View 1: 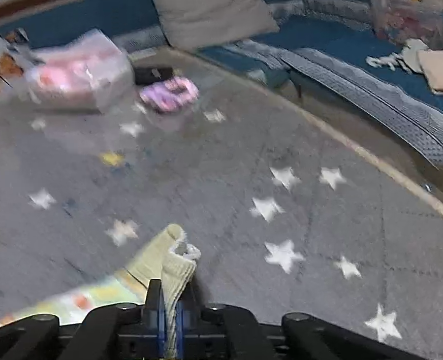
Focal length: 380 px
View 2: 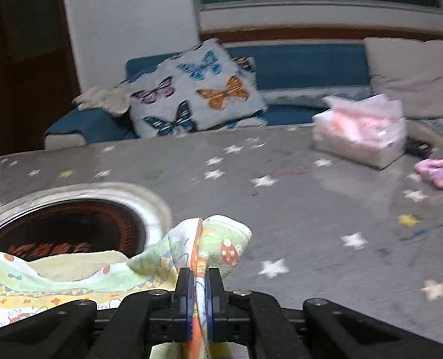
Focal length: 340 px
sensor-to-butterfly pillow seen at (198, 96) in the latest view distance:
157.1cm
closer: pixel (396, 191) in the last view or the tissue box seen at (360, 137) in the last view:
Pixel (396, 191) in the last view
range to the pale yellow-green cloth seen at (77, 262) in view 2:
31.3cm
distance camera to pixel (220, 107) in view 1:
39.7cm
